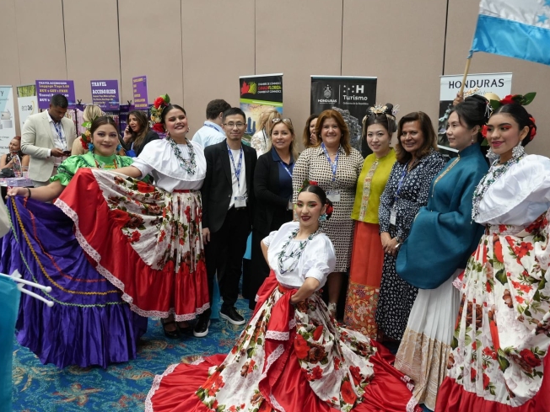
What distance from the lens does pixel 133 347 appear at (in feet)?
10.5

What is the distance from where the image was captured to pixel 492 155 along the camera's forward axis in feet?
7.72

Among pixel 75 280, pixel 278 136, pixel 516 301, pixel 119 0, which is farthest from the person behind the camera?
pixel 119 0

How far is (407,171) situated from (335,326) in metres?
1.09

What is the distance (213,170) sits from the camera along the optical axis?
3.50m

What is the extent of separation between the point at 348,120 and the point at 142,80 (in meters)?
3.66

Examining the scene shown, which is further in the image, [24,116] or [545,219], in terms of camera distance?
[24,116]

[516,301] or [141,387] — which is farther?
[141,387]

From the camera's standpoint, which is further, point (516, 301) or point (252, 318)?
point (252, 318)

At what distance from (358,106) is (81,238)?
9.27 ft

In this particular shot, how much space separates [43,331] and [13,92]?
292 inches

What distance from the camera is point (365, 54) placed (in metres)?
4.88

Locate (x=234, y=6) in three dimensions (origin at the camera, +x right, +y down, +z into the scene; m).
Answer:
(-0.51, -2.54, 5.95)

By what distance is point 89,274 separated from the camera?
3.01 metres

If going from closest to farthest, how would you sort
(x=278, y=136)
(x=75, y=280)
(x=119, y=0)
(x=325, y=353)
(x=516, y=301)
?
1. (x=516, y=301)
2. (x=325, y=353)
3. (x=75, y=280)
4. (x=278, y=136)
5. (x=119, y=0)

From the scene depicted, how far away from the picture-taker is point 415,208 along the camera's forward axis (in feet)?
9.45

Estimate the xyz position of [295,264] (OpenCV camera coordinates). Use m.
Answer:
(0.11, 0.31, 2.47)

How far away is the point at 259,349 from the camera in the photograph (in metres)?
2.51

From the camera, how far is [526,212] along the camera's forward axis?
210 cm

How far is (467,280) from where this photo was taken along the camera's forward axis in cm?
233

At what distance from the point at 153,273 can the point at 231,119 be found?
50.0 inches

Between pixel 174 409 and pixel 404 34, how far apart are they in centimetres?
392

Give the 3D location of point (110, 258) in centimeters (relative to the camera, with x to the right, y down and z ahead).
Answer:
(-107, 34, 306)
